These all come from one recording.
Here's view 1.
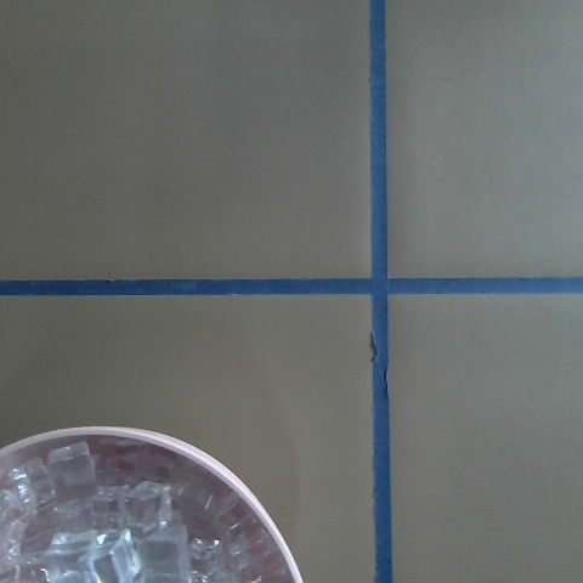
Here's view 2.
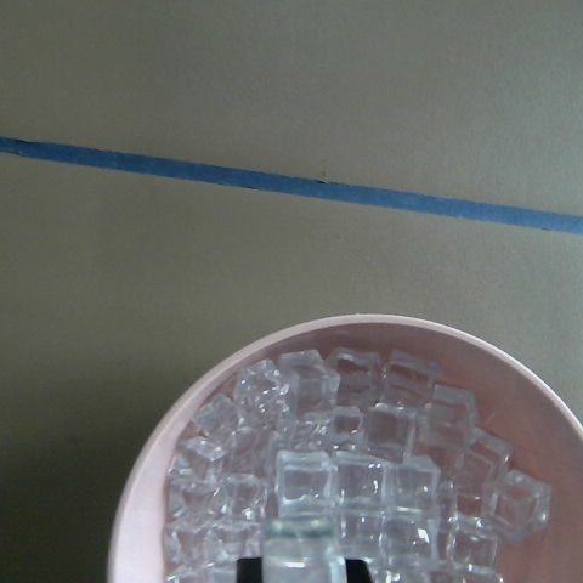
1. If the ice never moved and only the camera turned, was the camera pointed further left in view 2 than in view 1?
Yes
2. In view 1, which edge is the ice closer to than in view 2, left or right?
Left
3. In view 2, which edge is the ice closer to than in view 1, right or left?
Right
